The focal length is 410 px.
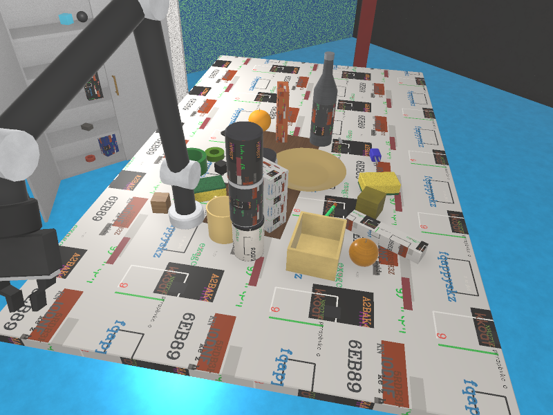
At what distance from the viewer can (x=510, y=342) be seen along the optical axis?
66.48 inches

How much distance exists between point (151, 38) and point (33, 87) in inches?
9.41

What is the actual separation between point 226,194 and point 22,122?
63.6 cm

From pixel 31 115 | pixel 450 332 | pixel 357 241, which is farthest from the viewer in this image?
pixel 357 241

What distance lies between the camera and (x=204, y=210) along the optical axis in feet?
3.67

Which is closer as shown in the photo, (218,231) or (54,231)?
(54,231)

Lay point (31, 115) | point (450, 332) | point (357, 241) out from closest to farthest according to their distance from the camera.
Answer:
point (31, 115), point (450, 332), point (357, 241)

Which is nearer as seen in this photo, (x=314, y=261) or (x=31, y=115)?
(x=31, y=115)

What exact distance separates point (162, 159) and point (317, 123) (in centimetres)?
51.6

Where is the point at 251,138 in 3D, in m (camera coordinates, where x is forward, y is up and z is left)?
(0.769, 0.128, 0.047)

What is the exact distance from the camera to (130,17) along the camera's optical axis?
672 millimetres

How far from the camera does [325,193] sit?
1.19 m

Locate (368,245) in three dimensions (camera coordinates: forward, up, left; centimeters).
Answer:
(93.6, -8.7, -21.0)

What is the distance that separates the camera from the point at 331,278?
3.047 ft

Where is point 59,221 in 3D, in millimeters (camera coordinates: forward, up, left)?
(2202, -76, 1158)

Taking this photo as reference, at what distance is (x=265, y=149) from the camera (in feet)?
3.68

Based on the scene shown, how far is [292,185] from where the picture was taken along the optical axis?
1202mm

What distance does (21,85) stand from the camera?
2.05 m

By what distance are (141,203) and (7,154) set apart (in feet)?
1.98

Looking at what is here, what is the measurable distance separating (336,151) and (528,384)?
1146 millimetres

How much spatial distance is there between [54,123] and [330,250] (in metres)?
2.19

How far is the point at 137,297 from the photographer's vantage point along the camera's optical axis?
88.2 cm

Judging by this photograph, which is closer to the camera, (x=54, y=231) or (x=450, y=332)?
(x=54, y=231)
